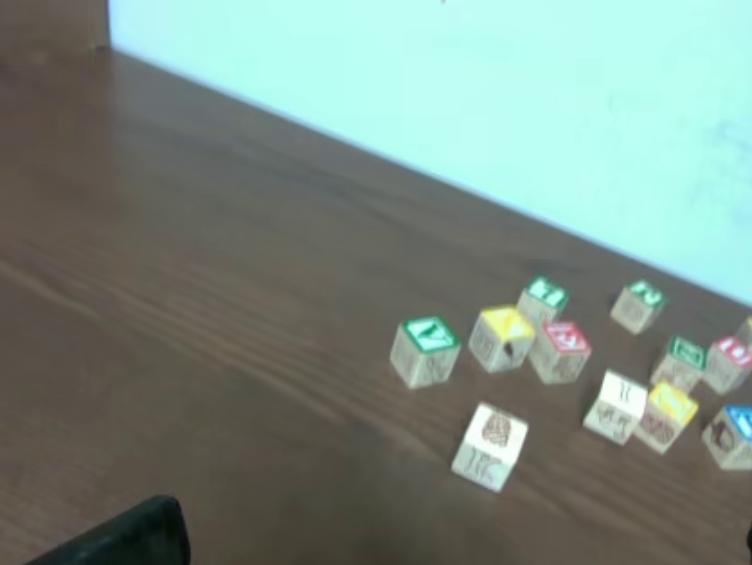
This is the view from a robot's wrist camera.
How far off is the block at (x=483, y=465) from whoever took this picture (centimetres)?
31.4 cm
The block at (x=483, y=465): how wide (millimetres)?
30 mm
